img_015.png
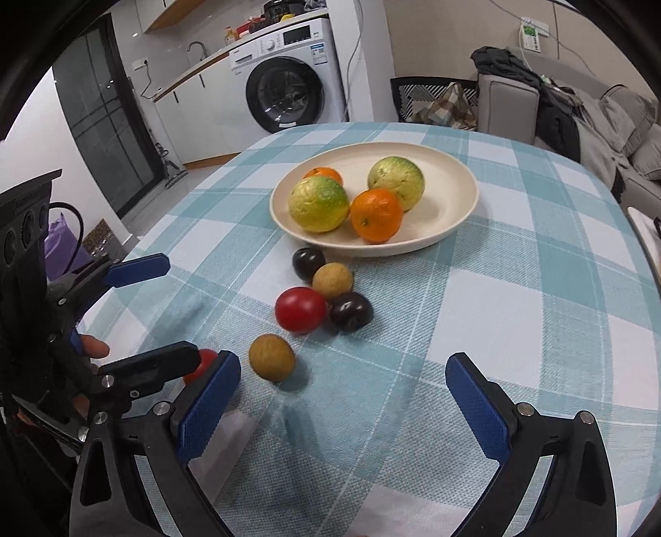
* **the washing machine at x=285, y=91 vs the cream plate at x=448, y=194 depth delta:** 104.9 cm
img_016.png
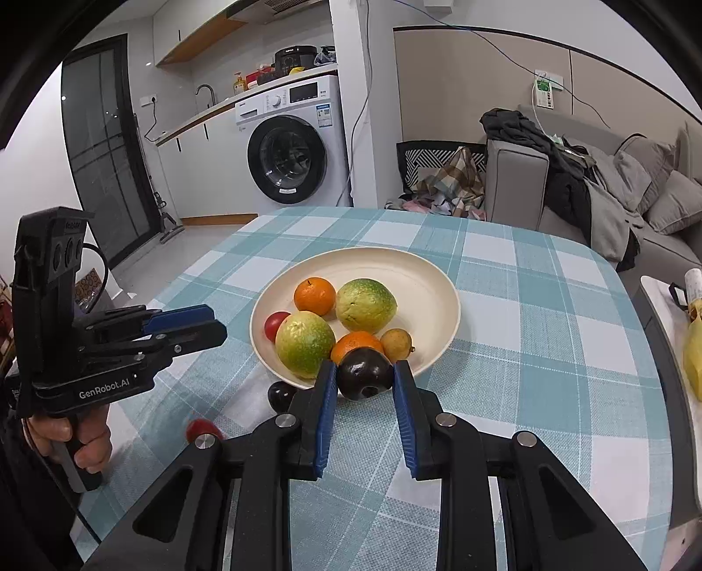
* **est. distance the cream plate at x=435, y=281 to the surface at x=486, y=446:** 23.8 cm
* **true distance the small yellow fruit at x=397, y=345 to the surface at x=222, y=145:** 204.6 cm
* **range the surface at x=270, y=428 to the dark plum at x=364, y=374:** 5.2 cm
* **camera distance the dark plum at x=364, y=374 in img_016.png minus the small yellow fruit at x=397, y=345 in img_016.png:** -10.1 cm
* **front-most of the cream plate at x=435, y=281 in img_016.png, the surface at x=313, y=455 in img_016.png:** the surface at x=313, y=455 in img_016.png
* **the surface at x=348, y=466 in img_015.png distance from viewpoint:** 11.5 cm
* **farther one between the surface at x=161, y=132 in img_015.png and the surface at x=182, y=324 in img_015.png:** the surface at x=161, y=132 in img_015.png
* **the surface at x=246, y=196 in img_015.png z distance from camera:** 32.3 cm
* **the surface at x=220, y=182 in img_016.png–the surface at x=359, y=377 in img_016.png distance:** 222.1 cm
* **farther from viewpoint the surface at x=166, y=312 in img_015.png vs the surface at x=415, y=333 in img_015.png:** the surface at x=166, y=312 in img_015.png
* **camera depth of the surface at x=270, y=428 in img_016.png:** 7.2 cm
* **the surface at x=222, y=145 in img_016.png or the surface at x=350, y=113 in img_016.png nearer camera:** the surface at x=350, y=113 in img_016.png
